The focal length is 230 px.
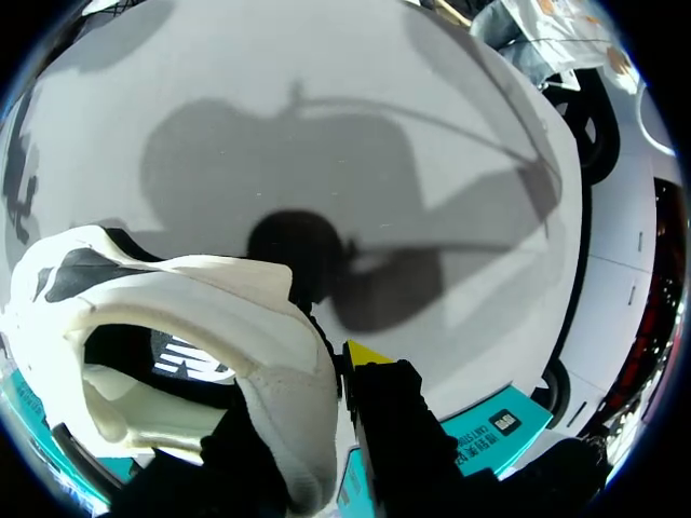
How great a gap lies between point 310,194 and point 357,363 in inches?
4.83

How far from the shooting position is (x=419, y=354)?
221 mm

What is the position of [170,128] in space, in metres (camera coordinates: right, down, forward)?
(-0.135, -0.104, 0.123)

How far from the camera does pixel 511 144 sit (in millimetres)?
210

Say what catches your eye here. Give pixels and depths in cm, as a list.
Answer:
- shoe (275, 345): 7.3 cm

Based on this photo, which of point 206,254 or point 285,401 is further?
point 206,254

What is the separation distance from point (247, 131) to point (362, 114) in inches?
3.64

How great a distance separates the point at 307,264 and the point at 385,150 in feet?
0.372

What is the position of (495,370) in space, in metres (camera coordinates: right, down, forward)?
(0.263, 0.189, 0.283)

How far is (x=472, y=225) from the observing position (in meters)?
0.209

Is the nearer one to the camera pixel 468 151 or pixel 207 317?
pixel 207 317

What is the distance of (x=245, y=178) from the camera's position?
0.491ft

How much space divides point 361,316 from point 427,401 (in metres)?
0.180

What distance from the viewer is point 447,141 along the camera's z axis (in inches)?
7.29

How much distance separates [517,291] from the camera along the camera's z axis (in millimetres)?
257

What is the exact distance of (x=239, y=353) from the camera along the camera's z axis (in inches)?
2.59

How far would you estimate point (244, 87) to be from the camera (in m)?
0.133

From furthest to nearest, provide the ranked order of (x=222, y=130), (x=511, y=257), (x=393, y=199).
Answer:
1. (x=511, y=257)
2. (x=393, y=199)
3. (x=222, y=130)
